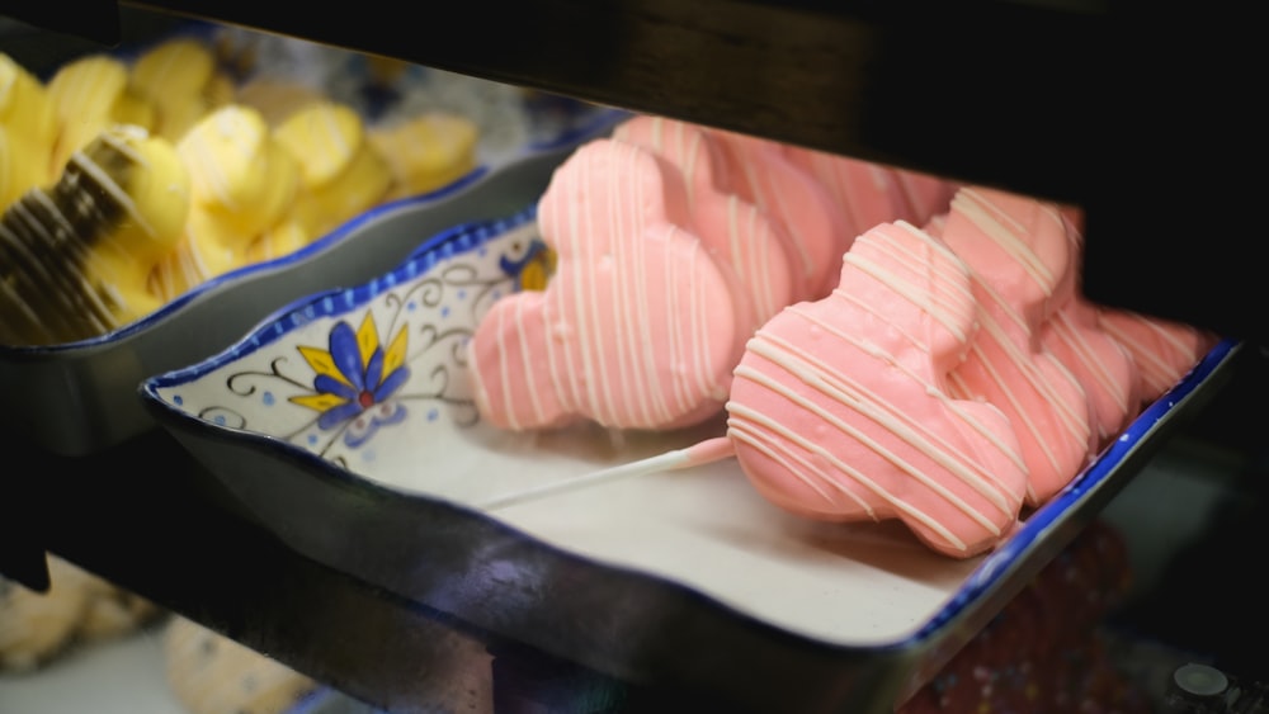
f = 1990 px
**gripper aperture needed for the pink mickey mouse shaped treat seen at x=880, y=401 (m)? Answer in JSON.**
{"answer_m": 0.09}

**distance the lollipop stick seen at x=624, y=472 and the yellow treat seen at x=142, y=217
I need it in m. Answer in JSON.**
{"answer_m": 0.20}

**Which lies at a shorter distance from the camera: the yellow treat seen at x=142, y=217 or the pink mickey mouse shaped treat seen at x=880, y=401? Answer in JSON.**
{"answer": "pink mickey mouse shaped treat"}

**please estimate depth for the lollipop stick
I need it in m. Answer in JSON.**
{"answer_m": 0.63}

